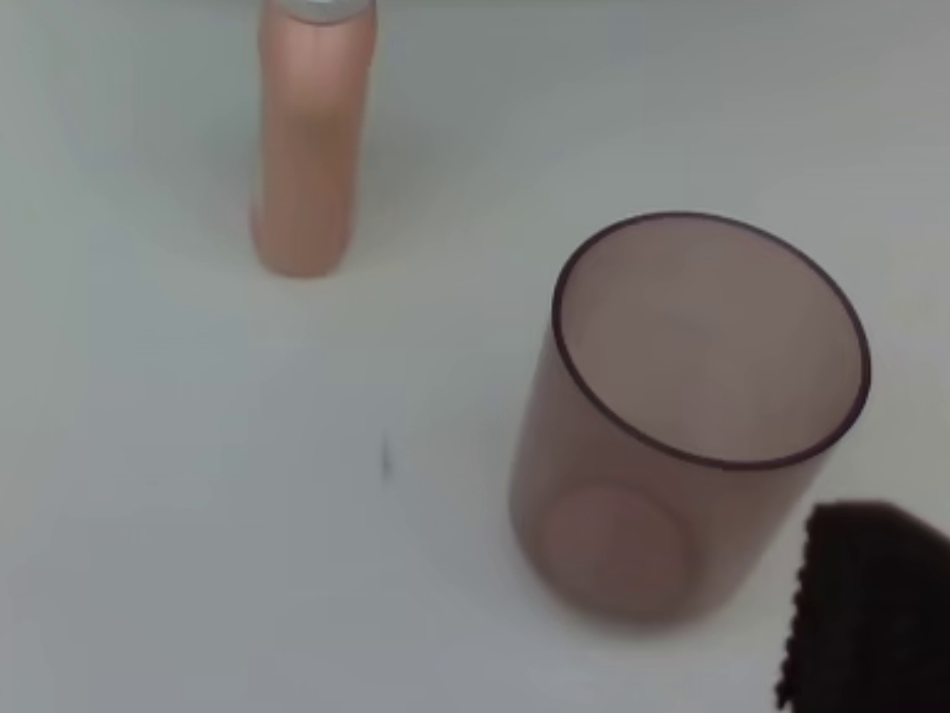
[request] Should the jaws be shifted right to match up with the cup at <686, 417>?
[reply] yes
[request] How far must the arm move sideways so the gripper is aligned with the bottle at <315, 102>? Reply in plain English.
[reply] Estimate: 1.3 centimeters to the right.
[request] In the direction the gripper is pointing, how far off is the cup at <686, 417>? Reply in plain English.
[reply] The cup at <686, 417>: 24.3 centimeters.
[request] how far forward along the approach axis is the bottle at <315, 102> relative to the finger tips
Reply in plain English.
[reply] Estimated 28.8 centimeters.
